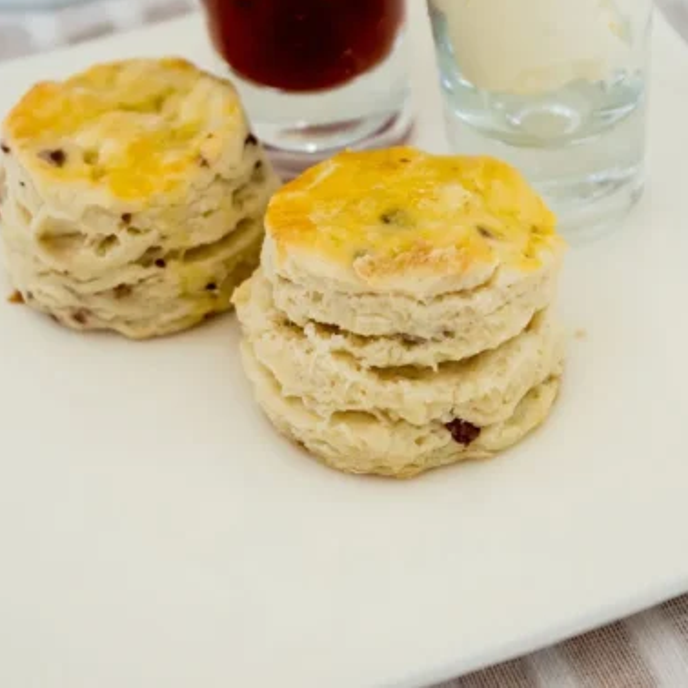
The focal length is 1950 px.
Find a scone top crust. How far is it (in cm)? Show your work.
Position in the image: (406, 224)
Edge pixels: (268, 224), (552, 221)
Size in the image = √((552 − 268)² + (224 − 221)²) = 284 px
Real size ≈ 4.6 cm
Distance = focal length × real size ÷ size in the image = 1950 × 4.6 ÷ 284 = 31.6 cm
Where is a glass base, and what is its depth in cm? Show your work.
Position in the image: (568, 164)
Edge pixels: (446, 124), (641, 190)
Size in the image = √((641 − 446)² + (190 − 124)²) = 206 px
Real size ≈ 3.8 cm
Distance = focal length × real size ÷ size in the image = 1950 × 3.8 ÷ 206 = 36.0 cm
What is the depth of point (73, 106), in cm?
35.4
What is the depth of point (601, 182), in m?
0.36
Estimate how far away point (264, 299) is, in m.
0.33
